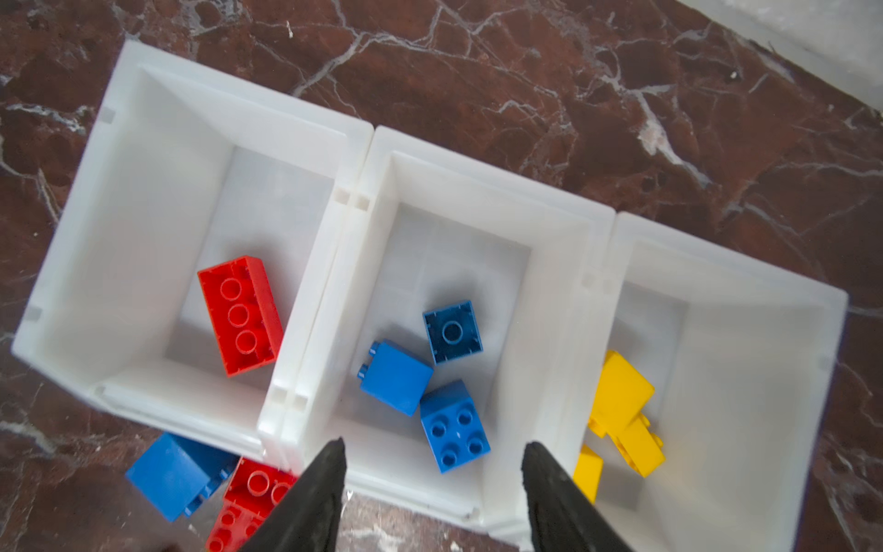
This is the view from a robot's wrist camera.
Direction to move the gripper sideways, toward the white three-part bin seen at column 611, row 278: right.
Horizontally, the gripper falls on this side of the yellow lego seen at column 639, row 445 in the photo: left
To line up with the gripper, the small square yellow plastic brick seen at column 623, row 393 should be shifted sideways, as seen in the image, to the left.
